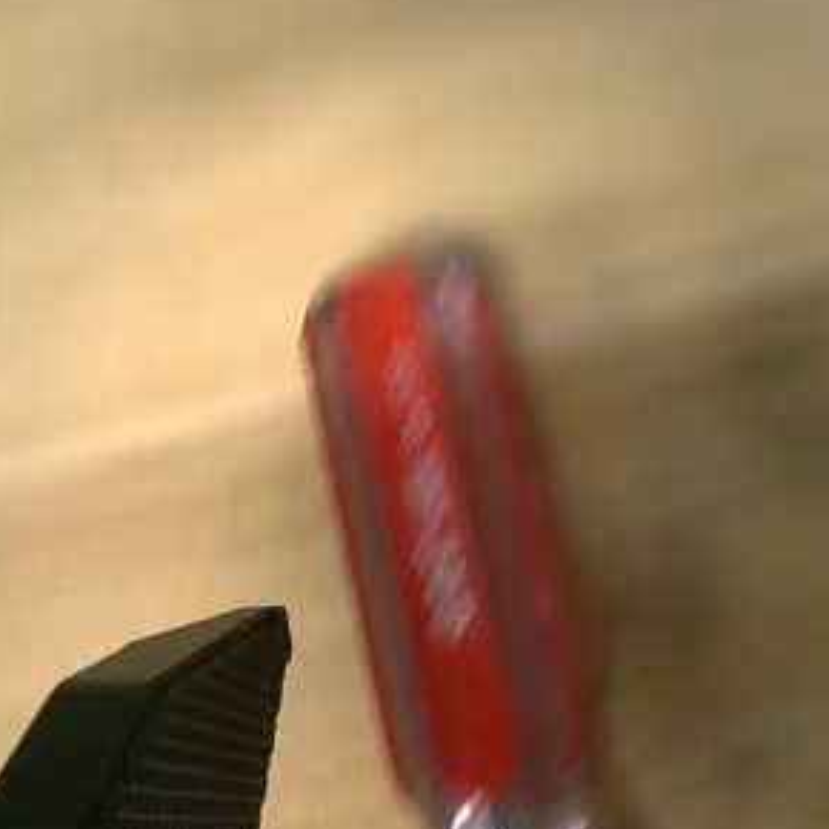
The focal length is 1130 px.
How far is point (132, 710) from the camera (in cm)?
7.3
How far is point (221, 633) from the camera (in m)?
0.090
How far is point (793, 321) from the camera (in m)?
0.145
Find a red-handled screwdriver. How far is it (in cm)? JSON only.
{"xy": [455, 598], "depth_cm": 13.4}
